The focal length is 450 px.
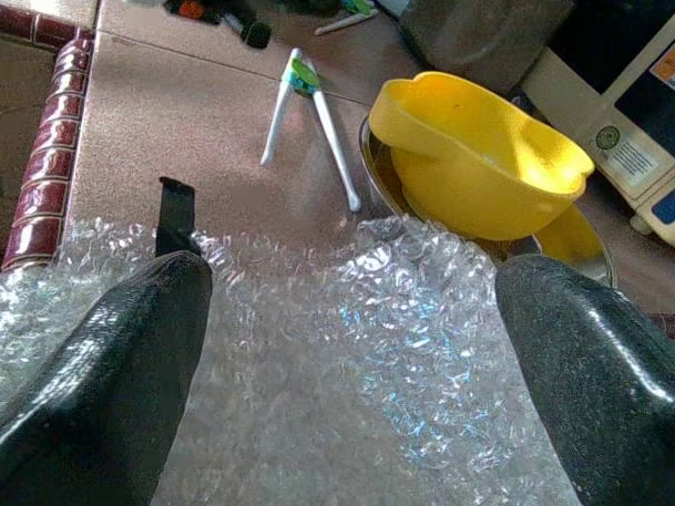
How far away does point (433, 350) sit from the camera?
5.77 inches

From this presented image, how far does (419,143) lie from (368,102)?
0.137 m

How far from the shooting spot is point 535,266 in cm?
8.7

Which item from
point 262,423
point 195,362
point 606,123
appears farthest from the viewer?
point 606,123

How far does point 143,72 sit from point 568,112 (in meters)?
0.356

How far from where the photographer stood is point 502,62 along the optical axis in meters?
0.405

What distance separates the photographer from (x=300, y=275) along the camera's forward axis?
157 millimetres

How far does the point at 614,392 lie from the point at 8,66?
0.312 m

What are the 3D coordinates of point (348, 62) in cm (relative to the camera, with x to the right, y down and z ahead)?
(0.9, -15.8, 36.6)

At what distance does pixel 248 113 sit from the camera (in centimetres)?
25.8

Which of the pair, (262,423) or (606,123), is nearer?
(262,423)

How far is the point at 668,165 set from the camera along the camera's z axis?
0.330 meters

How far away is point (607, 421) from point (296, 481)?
75 mm

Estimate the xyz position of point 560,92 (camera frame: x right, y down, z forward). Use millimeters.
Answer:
(208, -150, 414)

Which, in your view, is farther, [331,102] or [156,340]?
[331,102]

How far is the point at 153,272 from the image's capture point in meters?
0.081

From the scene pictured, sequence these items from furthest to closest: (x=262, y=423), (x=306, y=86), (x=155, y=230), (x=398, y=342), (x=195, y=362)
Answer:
(x=306, y=86) > (x=155, y=230) > (x=398, y=342) > (x=262, y=423) > (x=195, y=362)

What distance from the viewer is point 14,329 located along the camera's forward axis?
0.116 m

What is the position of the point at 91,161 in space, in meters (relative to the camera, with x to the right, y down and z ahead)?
(-0.104, -0.039, 0.187)

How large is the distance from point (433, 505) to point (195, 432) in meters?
0.064

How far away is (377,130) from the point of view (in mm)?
219

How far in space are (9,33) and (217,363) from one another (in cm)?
23.2
